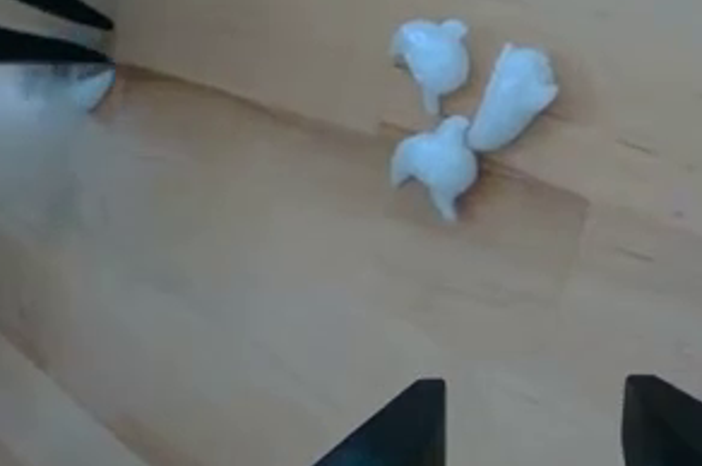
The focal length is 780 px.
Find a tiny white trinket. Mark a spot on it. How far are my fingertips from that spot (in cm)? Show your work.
Where the fingertips would meet: at (544, 402), depth ≈ 10.9 cm
Tiny white trinket: at (426, 44), depth ≈ 20.1 cm
Forward = object depth - fingertip depth = 20.1 - 10.9 = 9.2 cm
Right of the fingertips ≈ -2.1 cm
Down from the fingertips ≈ -7.7 cm
Total distance = √(forward² + right² + down²) = √(9.2² + (-2.1)² + (-7.7)²) = 12.2 cm
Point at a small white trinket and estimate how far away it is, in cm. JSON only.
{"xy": [431, 157], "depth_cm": 19.7}
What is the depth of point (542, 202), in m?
0.188
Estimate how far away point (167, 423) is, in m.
0.278
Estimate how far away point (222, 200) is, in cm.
26.5
